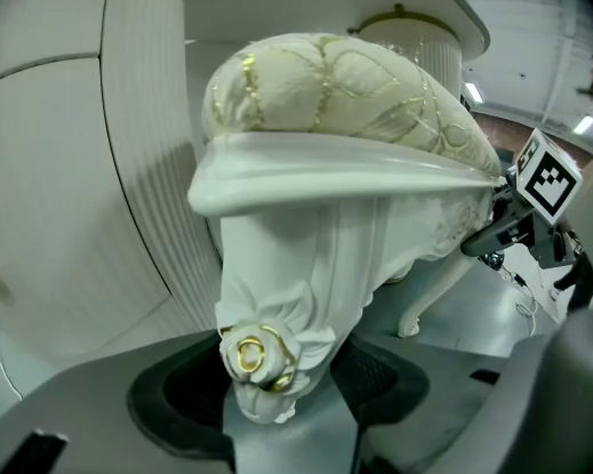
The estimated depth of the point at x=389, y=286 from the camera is 0.548 metres.
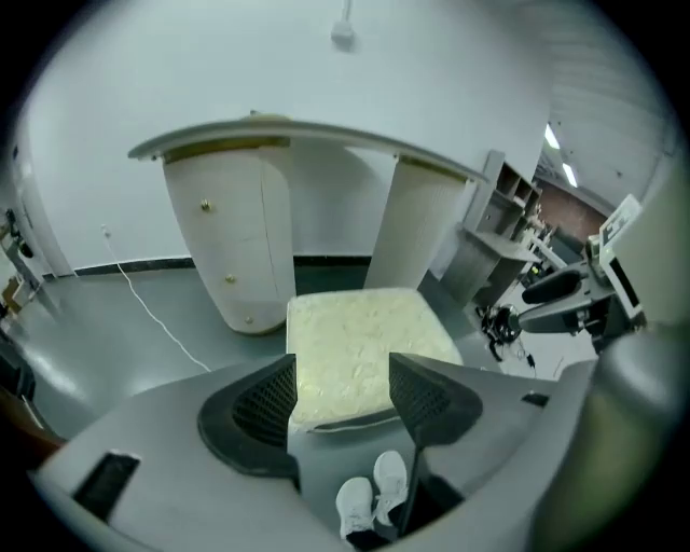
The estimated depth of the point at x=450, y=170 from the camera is 0.406 metres.
